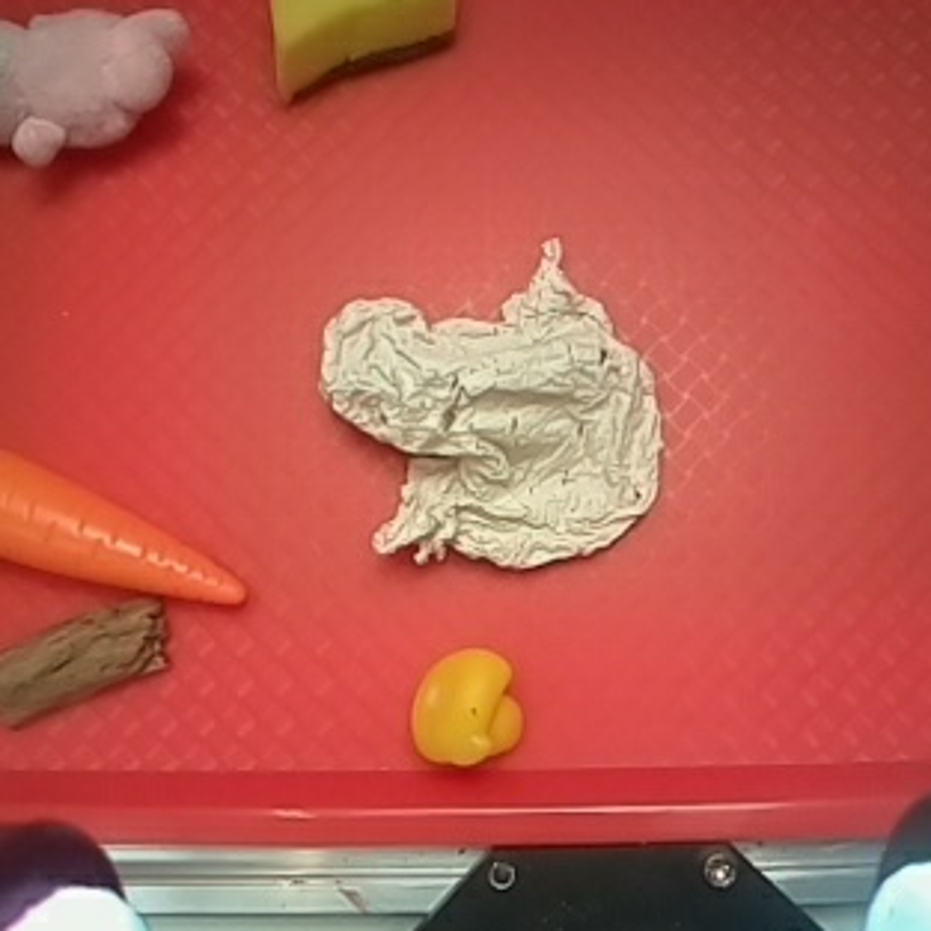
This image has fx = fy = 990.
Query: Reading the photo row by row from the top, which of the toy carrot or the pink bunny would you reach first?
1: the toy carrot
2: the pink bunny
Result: 2: the pink bunny
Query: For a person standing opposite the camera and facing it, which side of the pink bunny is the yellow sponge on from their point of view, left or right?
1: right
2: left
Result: 2: left
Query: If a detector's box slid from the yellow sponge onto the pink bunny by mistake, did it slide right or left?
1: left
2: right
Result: 1: left
